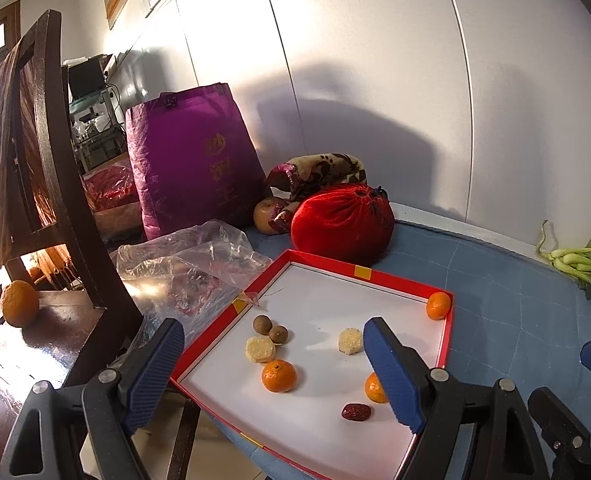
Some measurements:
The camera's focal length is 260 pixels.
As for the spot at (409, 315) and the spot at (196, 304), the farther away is the spot at (196, 304).
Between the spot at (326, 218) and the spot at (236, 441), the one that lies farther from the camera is the spot at (326, 218).
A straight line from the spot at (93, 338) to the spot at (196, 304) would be 16cm long.
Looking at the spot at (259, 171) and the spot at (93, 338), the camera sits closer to the spot at (93, 338).
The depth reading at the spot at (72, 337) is 25cm.
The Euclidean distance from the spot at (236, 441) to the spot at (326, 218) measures 33cm.
